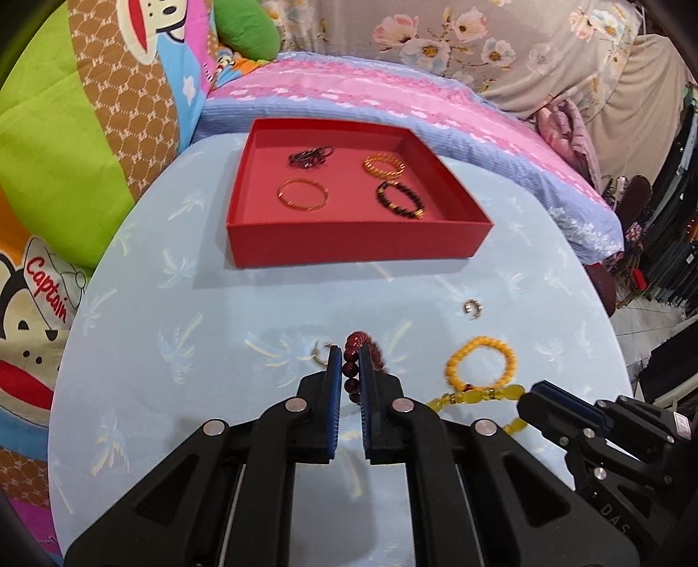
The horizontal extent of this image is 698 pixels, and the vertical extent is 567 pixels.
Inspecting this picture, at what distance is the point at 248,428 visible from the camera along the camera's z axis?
0.240ft

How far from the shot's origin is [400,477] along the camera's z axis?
0.462 feet

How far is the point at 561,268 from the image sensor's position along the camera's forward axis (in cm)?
30.6

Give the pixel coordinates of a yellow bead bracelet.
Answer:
[480, 362]

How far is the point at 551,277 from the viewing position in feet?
0.943

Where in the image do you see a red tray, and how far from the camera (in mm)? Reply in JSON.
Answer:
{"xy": [349, 244], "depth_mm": 217}

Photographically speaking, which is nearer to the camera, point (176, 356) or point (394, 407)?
point (394, 407)

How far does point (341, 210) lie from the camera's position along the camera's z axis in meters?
0.284

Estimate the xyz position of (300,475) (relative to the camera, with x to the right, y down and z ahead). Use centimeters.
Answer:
(-3.0, 11.9, 13.3)

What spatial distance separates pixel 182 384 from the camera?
0.151 m

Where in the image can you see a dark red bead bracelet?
[351, 380]

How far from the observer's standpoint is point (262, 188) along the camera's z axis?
28.6 cm

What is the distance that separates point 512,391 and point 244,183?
287 millimetres

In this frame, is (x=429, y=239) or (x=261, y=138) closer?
(x=429, y=239)

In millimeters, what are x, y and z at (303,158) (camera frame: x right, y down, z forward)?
(-60, -165, 322)

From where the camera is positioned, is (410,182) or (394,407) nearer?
(394,407)

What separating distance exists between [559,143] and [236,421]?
1.359 m

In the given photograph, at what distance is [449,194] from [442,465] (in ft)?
1.001

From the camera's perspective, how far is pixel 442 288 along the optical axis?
0.241 metres

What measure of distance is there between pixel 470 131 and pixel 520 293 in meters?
0.457
